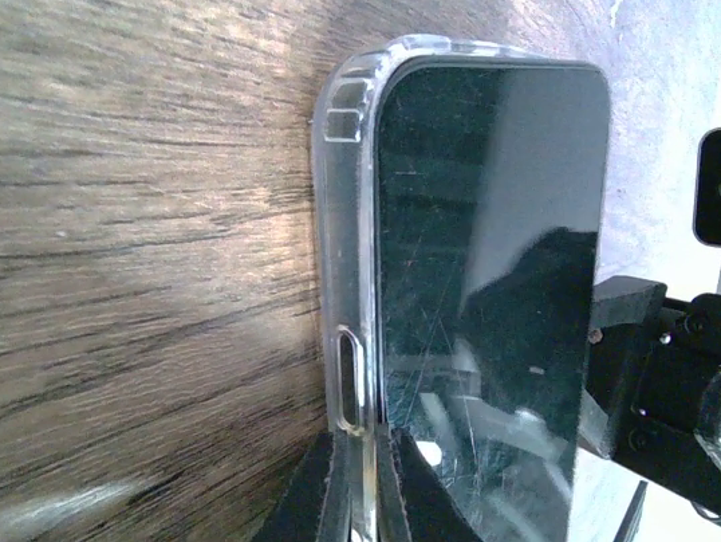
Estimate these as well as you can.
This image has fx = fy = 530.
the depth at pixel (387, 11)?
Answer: It's 9.1 cm away.
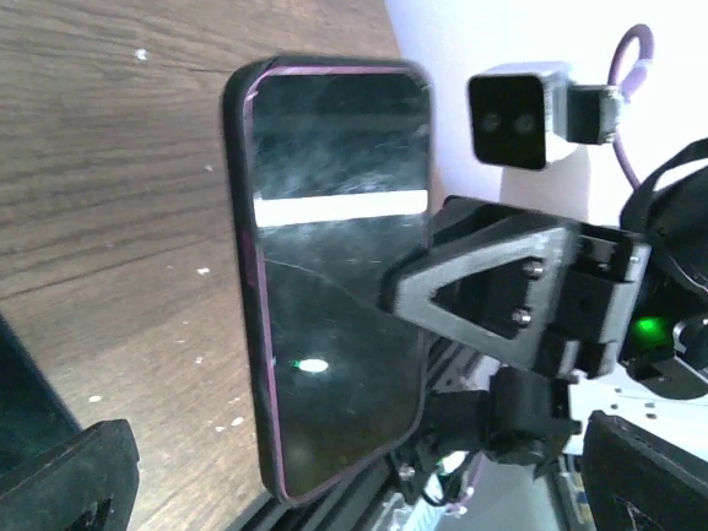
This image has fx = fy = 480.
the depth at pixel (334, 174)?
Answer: It's 14.6 cm away.
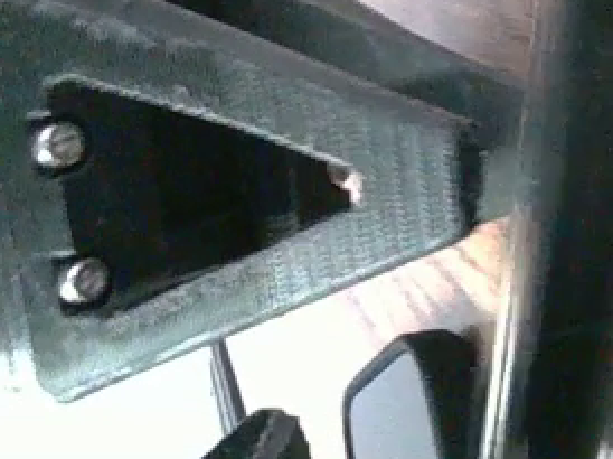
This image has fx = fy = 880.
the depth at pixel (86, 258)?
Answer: It's 14.5 cm away.
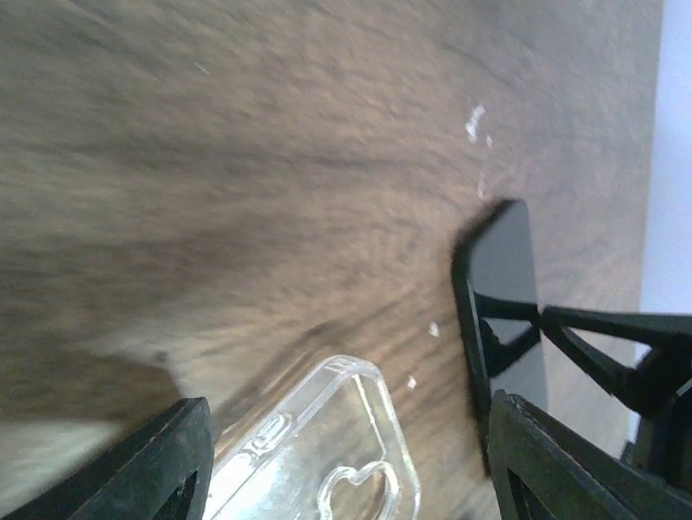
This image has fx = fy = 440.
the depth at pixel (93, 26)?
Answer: It's 7.7 cm away.
